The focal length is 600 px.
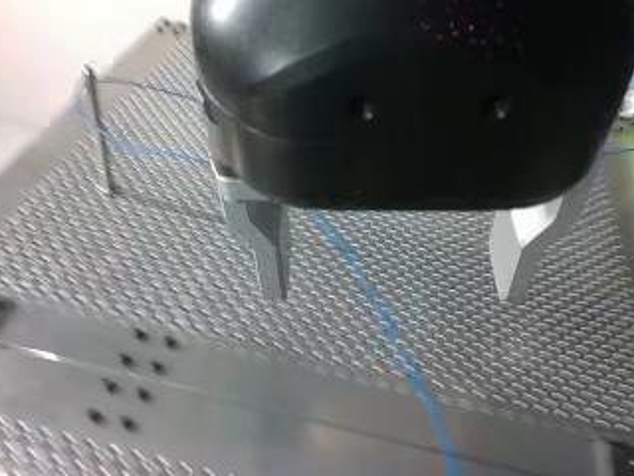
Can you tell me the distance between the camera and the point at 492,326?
0.641 m

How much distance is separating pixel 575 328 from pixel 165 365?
43.5 centimetres

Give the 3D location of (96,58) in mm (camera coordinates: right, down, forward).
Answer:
(-605, -492, 1713)

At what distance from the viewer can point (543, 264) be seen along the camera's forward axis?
0.723 metres

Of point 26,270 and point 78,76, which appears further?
point 78,76

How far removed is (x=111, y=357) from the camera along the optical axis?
56.7 cm

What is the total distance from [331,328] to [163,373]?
0.558 ft

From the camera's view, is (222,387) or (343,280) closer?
(222,387)

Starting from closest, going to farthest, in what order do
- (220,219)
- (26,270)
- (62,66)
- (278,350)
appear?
1. (278,350)
2. (26,270)
3. (220,219)
4. (62,66)

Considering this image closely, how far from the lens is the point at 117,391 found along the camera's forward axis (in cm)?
54.1

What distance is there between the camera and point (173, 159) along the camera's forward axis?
0.804m

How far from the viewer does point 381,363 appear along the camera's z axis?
58.9 cm

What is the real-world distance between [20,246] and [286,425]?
0.351 meters

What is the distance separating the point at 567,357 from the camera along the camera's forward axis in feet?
2.023

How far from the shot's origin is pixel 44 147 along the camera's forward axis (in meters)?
0.793

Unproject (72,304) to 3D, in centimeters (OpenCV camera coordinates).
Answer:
(-24.1, 6.6, 60.9)

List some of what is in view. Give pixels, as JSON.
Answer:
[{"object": "blue cable", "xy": [375, 300]}, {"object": "upright post", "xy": [102, 127]}]

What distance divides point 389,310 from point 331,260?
0.308 feet
